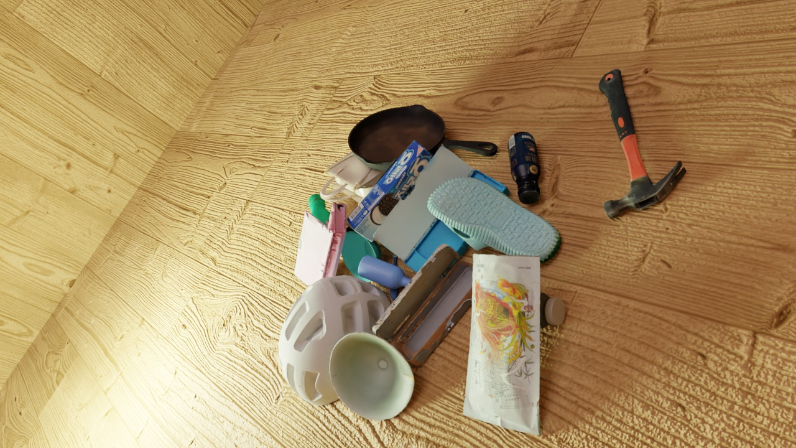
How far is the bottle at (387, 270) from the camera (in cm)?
118.6
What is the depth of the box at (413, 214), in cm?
116.4
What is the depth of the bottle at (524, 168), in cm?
111.3
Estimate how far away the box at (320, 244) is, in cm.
127.5
